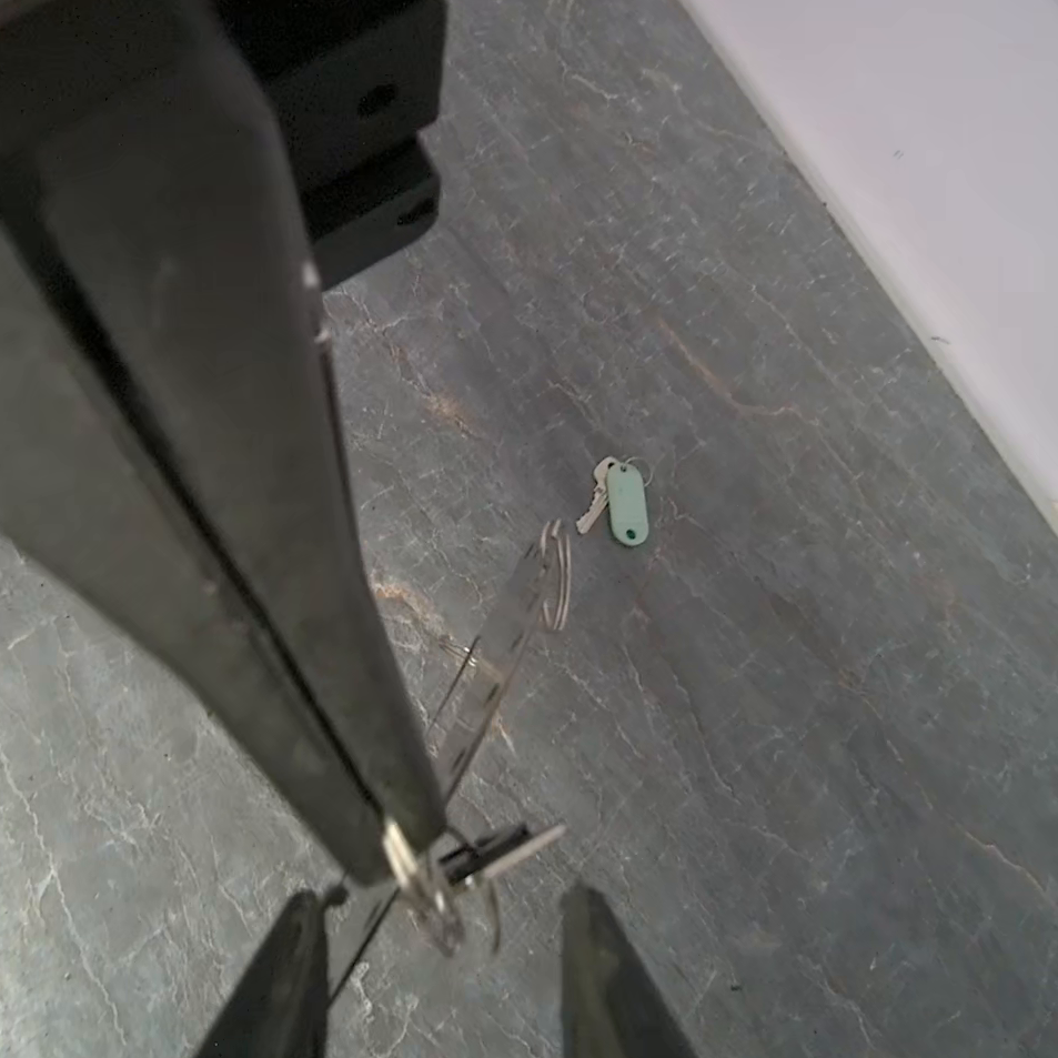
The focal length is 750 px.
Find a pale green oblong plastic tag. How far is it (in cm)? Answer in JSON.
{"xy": [625, 487], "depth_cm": 44.3}
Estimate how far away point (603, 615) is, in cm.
41.2
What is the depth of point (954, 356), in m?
0.538
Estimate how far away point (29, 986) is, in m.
0.303
